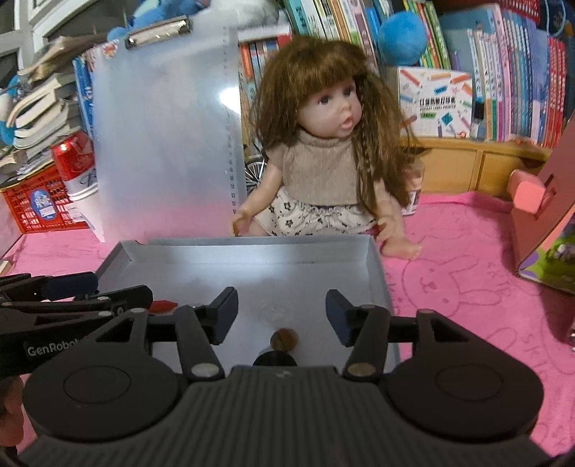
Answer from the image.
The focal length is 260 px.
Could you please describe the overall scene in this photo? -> A doll with long brown hair sits on a pink surface behind a shallow grey tray that holds a few small items. Black gripper parts reach in from the bottom of the view. Rows of books and assorted clutter fill the background, along with part of an ornate mirror-like frame on the left.
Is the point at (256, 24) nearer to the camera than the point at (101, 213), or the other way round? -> The point at (256, 24)
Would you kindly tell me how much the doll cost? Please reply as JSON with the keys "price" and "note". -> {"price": null, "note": "The doll's price can't be determined from the photo."}
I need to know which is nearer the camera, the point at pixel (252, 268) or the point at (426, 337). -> The point at (426, 337)
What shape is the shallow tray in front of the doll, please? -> Rectangular with rounded corners
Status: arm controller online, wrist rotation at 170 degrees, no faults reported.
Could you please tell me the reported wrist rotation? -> 170 degrees
